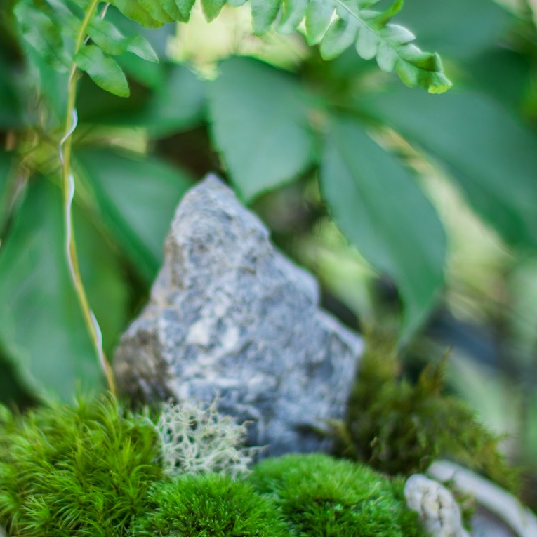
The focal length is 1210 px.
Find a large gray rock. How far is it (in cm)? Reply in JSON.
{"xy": [237, 328], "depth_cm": 41.7}
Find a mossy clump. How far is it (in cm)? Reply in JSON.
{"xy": [64, 472], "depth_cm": 38.4}
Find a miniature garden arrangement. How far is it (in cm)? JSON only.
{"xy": [217, 415], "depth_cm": 40.7}
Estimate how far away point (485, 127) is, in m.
0.488
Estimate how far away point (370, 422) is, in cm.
44.4
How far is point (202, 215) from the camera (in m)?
0.419
